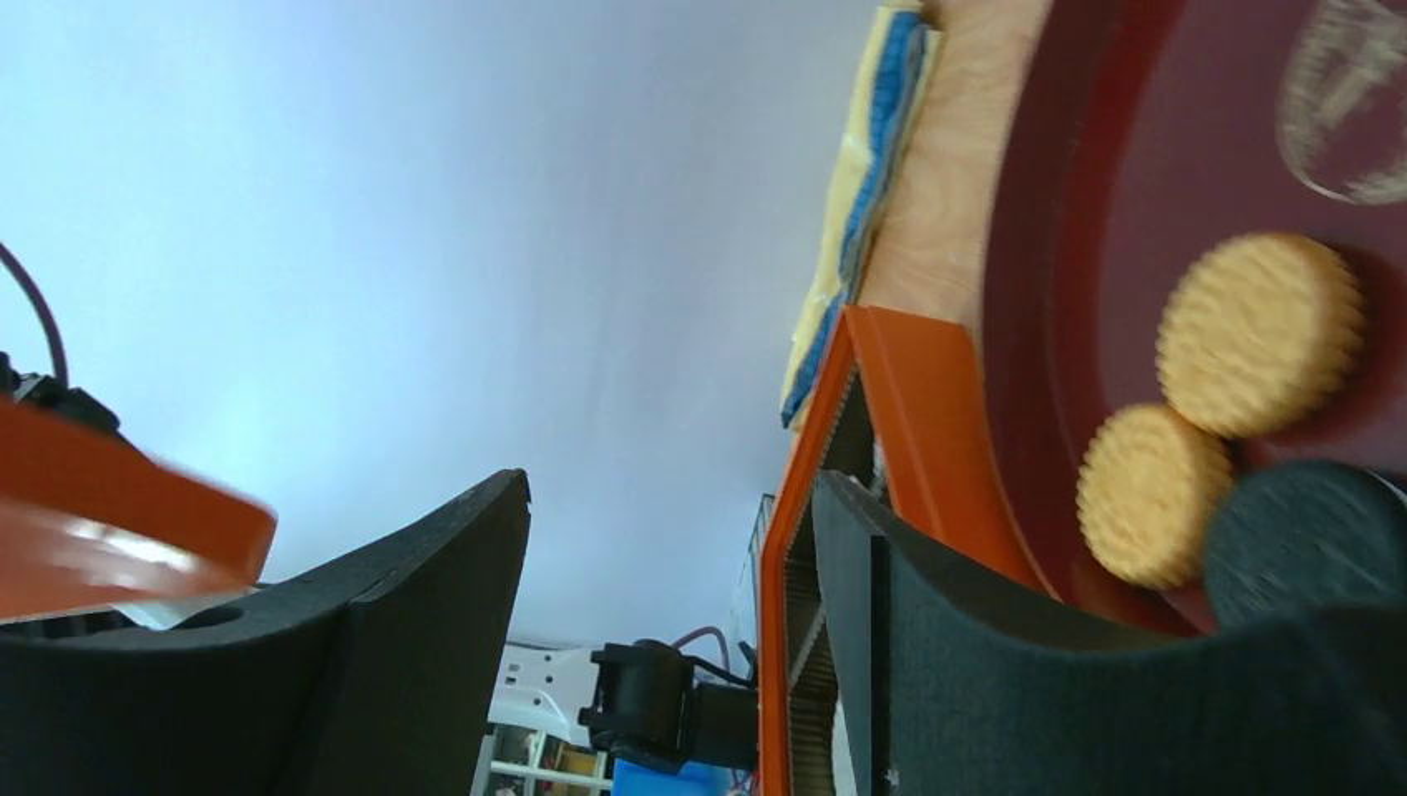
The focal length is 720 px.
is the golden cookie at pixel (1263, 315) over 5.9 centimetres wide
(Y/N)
N.
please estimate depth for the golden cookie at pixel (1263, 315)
Estimated at 15.9 centimetres.
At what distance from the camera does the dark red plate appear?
Roughly 20.7 centimetres from the viewpoint.
